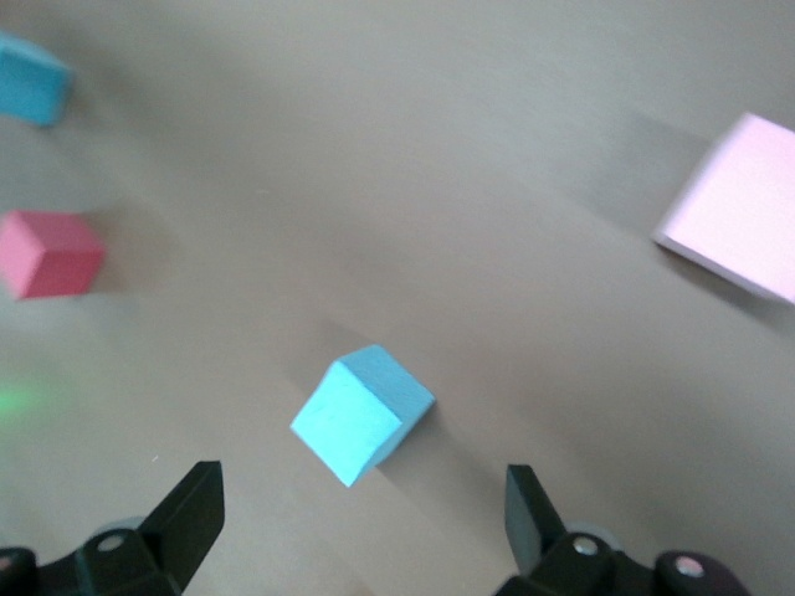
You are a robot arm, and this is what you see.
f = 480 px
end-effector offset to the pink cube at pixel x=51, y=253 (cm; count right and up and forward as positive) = (-30.2, +7.0, +28.0)
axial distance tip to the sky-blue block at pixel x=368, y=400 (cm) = 13.5
